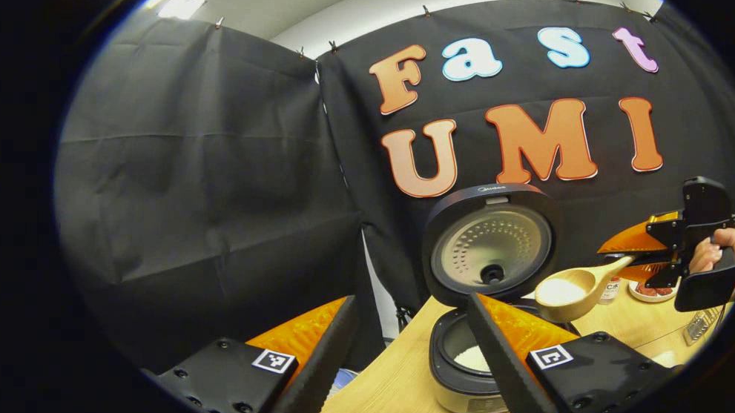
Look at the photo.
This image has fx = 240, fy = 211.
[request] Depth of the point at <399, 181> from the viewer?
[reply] 39in
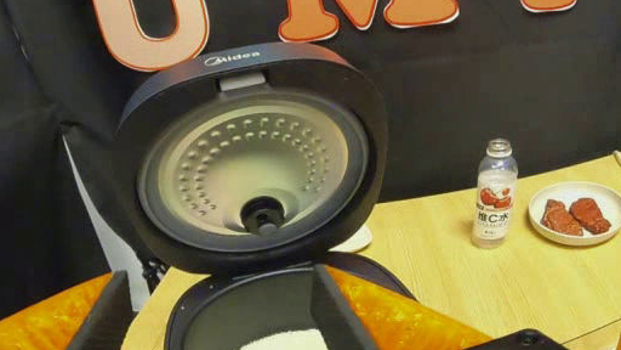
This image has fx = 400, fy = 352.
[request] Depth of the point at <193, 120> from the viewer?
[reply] 11in
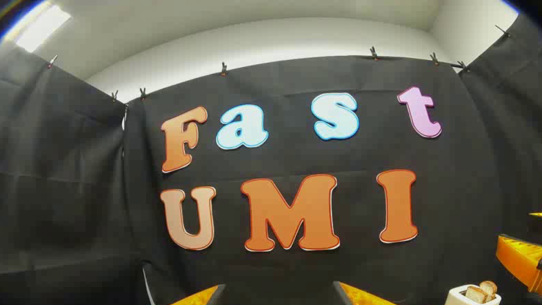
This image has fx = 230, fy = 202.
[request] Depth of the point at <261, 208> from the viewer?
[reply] 33in
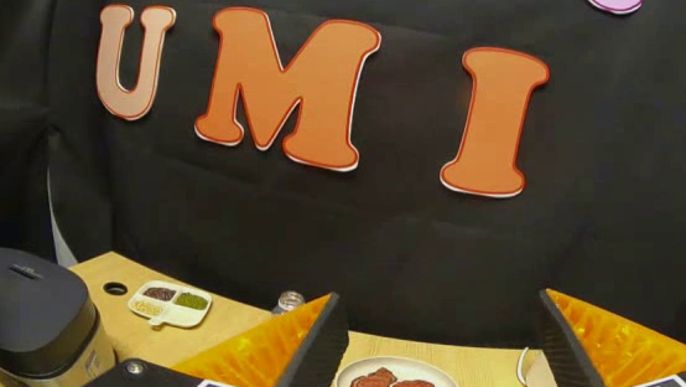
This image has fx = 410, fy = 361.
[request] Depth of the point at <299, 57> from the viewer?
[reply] 28in
